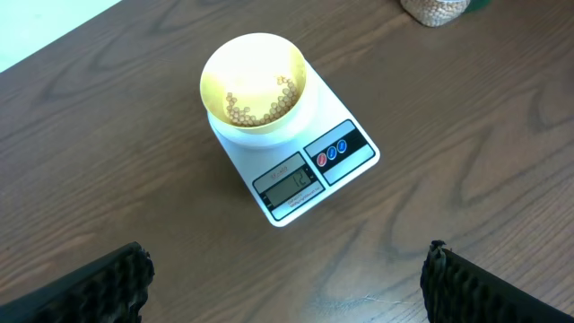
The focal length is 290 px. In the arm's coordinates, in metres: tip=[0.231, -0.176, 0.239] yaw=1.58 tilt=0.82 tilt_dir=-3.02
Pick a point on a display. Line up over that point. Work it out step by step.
Display: at (296, 182)
Going straight down, the gripper lands at: (314, 269)
Gap right in the image ~ -0.018 m
Gap up in the image ~ 0.094 m
Image right, in the arm's axes = (cos(yaw), sin(yaw)) = (cos(1.58), sin(1.58)) = (-0.009, 1.000)
Image up, in the arm's axes = (-sin(yaw), cos(yaw)) = (-1.000, -0.009)
Move = gap right * image right + gap up * image up = -0.018 * (-0.009, 1.000) + 0.094 * (-1.000, -0.009) = (-0.094, -0.019) m
Target = tip + move = (0.231, -0.176) + (-0.094, -0.019) = (0.137, -0.195) m
Distance to move = sqrt((-0.094)**2 + (-0.019)**2) = 0.096 m
Lined up before the move (within 0.02 m)? 0.096 >= 0.02, so no
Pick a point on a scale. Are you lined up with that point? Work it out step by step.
Scale: at (298, 161)
Going straight down, the gripper lands at: (314, 269)
Gap right in the image ~ -0.016 m
Gap up in the image ~ 0.118 m
Image right, in the arm's axes = (cos(yaw), sin(yaw)) = (cos(1.58), sin(1.58)) = (-0.009, 1.000)
Image up, in the arm's axes = (-sin(yaw), cos(yaw)) = (-1.000, -0.009)
Move = gap right * image right + gap up * image up = -0.016 * (-0.009, 1.000) + 0.118 * (-1.000, -0.009) = (-0.118, -0.017) m
Target = tip + move = (0.231, -0.176) + (-0.118, -0.017) = (0.113, -0.193) m
Distance to move = sqrt((-0.118)**2 + (-0.017)**2) = 0.119 m
Lined up (within 0.02 m)? 0.119 >= 0.02, so no
